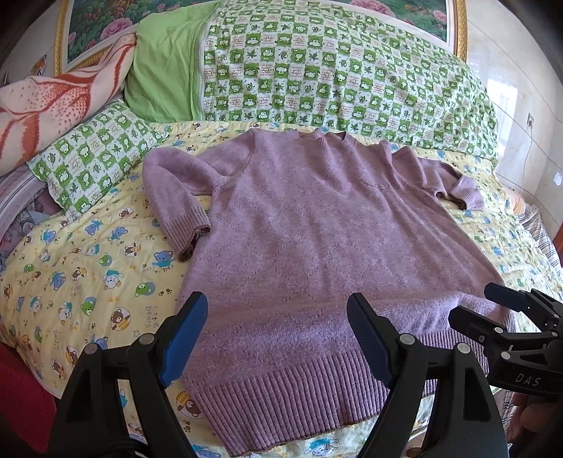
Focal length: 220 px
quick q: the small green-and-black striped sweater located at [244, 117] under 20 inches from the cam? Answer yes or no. I'd need a view that shows the small green-and-black striped sweater, and this one doesn't.
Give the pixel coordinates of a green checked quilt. [334, 78]
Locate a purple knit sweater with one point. [316, 240]
